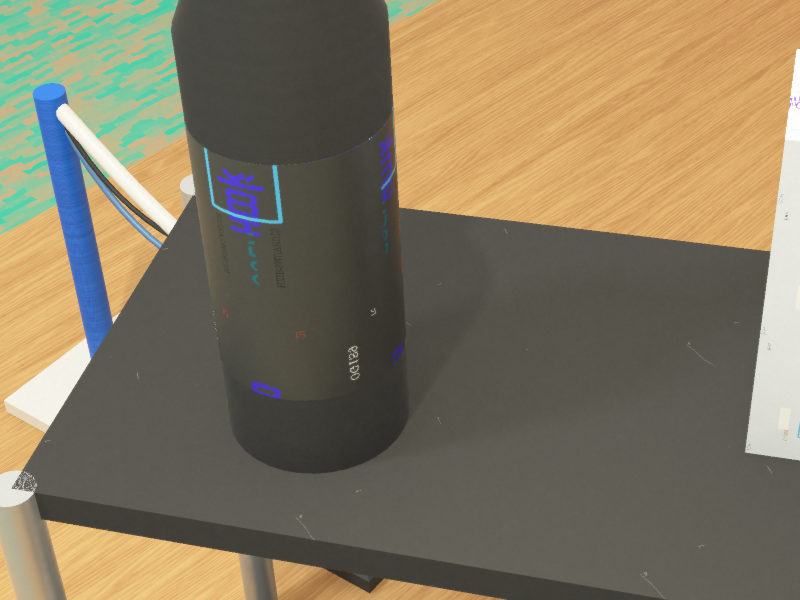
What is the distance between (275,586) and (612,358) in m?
0.38

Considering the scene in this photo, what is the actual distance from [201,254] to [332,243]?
20.0 centimetres

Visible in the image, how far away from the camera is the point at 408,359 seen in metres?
0.70

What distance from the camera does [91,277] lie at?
43.88 inches

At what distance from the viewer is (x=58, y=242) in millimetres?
1344

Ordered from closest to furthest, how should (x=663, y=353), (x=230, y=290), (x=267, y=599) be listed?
1. (x=230, y=290)
2. (x=663, y=353)
3. (x=267, y=599)

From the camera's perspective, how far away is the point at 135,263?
51.82 inches

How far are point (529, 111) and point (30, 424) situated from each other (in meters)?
0.56

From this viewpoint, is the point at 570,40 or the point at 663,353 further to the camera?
the point at 570,40

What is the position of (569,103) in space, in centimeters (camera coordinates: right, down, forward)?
(15.7, -18.2, 147.8)

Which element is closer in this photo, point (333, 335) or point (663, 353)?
point (333, 335)

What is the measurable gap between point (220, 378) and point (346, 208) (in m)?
0.15

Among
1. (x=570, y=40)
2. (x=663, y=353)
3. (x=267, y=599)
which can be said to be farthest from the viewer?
(x=570, y=40)

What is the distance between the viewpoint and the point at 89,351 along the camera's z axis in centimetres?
116.2

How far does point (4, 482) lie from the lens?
0.65 meters

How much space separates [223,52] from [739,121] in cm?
98.5

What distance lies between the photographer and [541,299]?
726 mm

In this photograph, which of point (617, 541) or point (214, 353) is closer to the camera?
point (617, 541)

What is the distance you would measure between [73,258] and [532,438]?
0.54 meters

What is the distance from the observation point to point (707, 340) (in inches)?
27.50

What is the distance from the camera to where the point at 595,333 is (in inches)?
27.78

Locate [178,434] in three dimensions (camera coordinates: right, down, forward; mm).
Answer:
(-92, 56, 667)

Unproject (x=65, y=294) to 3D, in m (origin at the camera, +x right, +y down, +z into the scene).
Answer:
(-0.270, -0.004, 1.288)
